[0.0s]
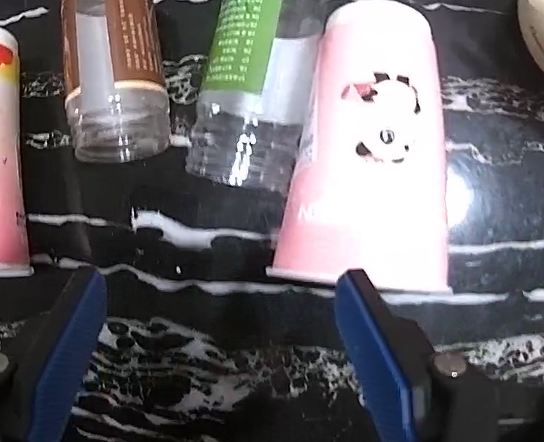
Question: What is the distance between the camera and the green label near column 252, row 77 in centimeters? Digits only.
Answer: 20.6

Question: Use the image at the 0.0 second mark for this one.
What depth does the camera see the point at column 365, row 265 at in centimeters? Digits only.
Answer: 17.6

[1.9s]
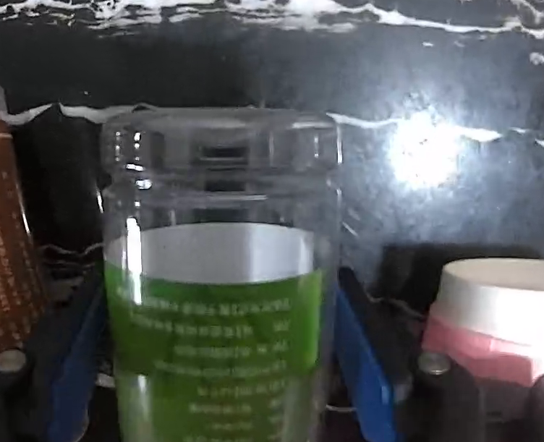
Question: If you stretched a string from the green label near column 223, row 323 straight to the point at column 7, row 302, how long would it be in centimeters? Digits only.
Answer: 6.7

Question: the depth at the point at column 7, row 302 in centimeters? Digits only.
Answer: 10.8

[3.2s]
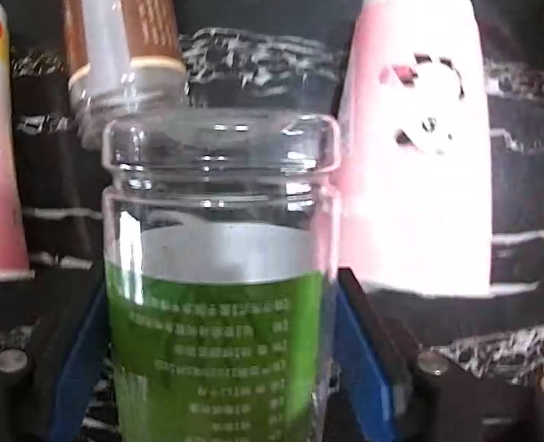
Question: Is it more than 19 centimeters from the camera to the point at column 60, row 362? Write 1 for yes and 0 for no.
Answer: 0

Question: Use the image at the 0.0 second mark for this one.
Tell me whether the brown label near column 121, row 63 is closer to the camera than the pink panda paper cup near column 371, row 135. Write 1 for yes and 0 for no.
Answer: 0

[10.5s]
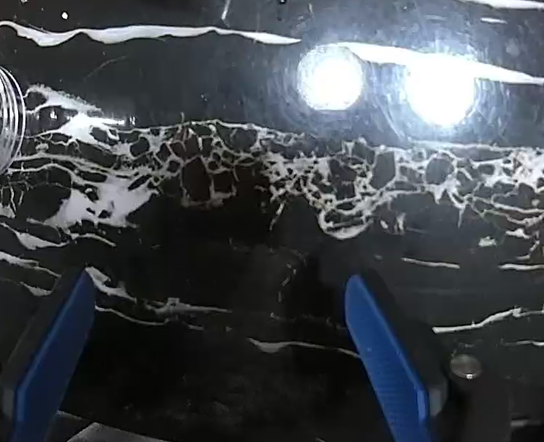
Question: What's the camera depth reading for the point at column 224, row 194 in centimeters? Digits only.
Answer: 17.0

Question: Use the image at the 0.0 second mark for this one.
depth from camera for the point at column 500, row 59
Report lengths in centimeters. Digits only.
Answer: 25.4

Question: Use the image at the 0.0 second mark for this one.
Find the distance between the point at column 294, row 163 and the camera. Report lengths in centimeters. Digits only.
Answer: 22.0

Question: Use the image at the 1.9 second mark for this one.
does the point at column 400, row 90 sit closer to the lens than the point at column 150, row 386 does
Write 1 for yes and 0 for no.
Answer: 0

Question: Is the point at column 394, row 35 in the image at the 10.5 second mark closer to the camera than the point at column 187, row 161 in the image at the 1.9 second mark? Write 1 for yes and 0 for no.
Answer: 0

